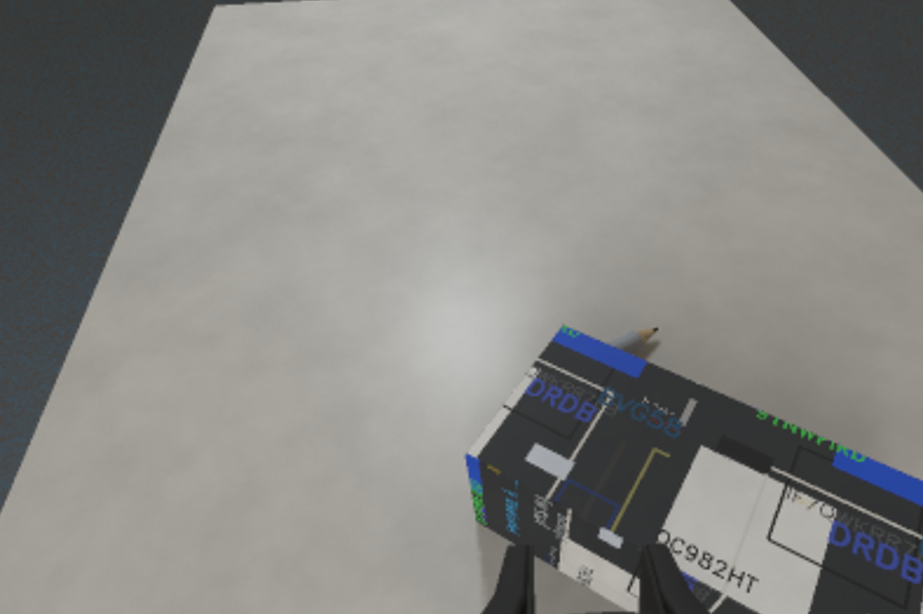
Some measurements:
In image space from the wrist cam, does the gripper go up or down toward point (614, 158)?
1) up
2) down
1
If the hand keeps moving straight where it points, how far until the fingertips are level with the box near (743, 528)?
1) 4.8 cm
2) 6.9 cm
3) 10.0 cm
2
hand lined up w/ the box near (743, 528) to within 3.5 cm?
1) No
2) Yes
1
How far must the arm move sideways so the gripper is aligned with point (614, 158)?
1) left: 5.2 cm
2) right: 5.2 cm
2
